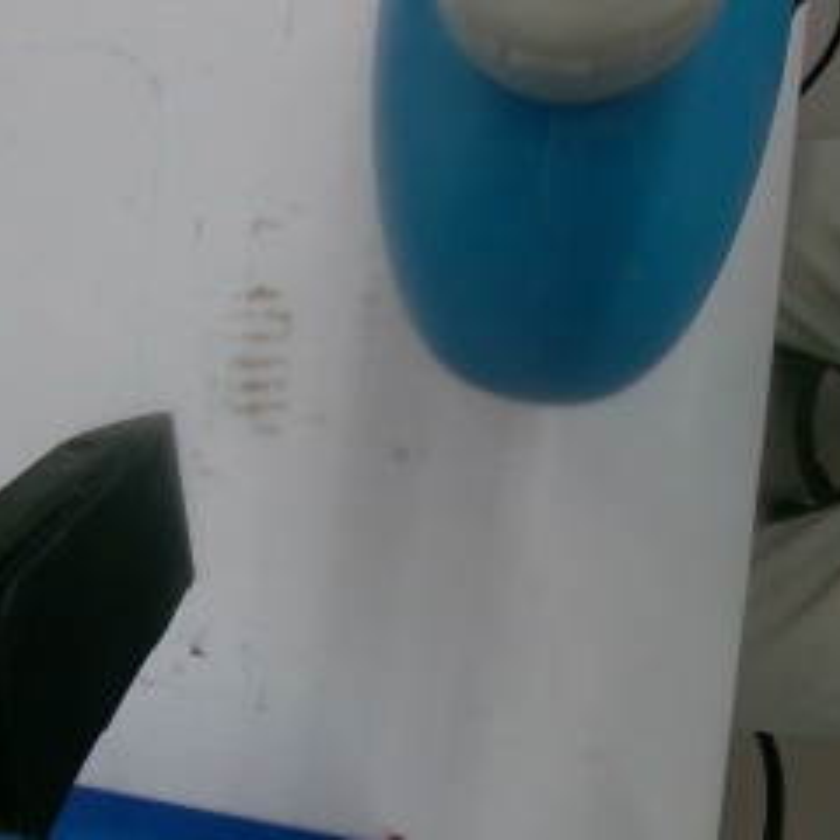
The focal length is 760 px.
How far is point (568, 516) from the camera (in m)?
0.351
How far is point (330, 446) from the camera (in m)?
0.367
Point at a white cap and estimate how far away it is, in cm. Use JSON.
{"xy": [572, 50], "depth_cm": 7.2}
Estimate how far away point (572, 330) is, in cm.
10.2
